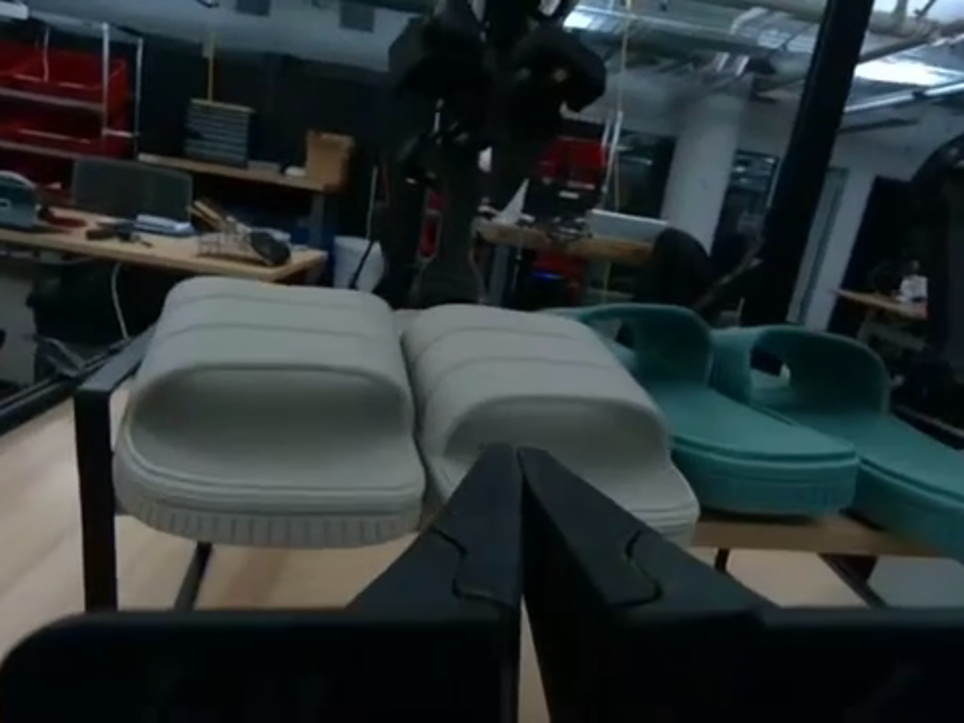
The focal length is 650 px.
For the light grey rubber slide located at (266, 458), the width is 9.5 cm.
